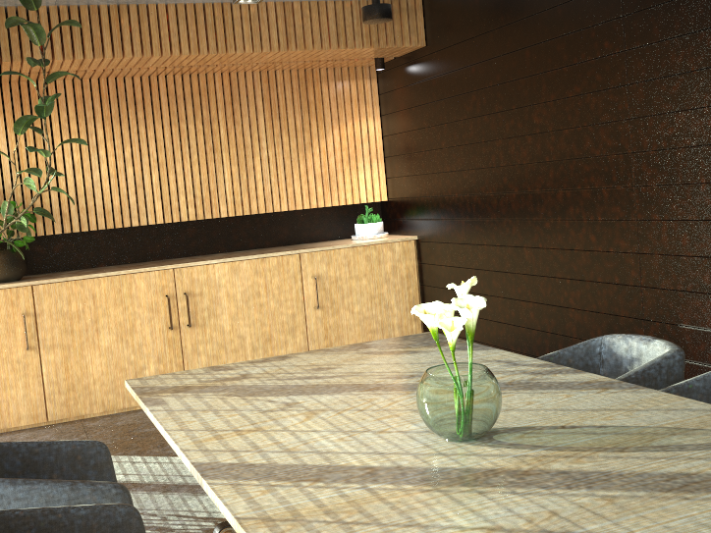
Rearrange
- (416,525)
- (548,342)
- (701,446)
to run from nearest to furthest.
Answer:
(416,525), (701,446), (548,342)

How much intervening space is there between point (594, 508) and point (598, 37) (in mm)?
4301

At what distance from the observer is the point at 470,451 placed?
292 centimetres

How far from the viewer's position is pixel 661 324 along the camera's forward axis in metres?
5.73

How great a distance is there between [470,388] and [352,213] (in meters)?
6.51

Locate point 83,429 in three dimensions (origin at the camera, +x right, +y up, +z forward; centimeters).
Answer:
(-229, -137, 725)

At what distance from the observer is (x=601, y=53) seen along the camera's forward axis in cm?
592

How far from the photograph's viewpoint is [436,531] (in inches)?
89.8

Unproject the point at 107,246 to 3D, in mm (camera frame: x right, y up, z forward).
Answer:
(-2420, 191, 8374)

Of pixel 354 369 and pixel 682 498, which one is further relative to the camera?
pixel 354 369

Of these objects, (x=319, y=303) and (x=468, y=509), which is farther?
(x=319, y=303)

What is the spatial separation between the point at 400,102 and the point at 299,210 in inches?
60.2

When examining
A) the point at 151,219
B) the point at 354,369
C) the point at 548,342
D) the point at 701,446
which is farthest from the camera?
the point at 151,219

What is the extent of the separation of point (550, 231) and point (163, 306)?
346cm

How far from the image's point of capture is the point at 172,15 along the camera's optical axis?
719 centimetres

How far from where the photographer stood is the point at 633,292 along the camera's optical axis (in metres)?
5.92

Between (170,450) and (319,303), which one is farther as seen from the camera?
(319,303)

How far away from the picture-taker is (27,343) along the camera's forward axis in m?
7.28

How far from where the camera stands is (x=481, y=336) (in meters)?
7.83

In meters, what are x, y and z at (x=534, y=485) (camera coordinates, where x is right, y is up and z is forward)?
(0.51, -0.63, 2.56)

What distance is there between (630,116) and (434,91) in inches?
104

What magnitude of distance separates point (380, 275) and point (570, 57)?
3144 millimetres

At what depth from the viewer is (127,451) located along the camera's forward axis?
21.4 ft
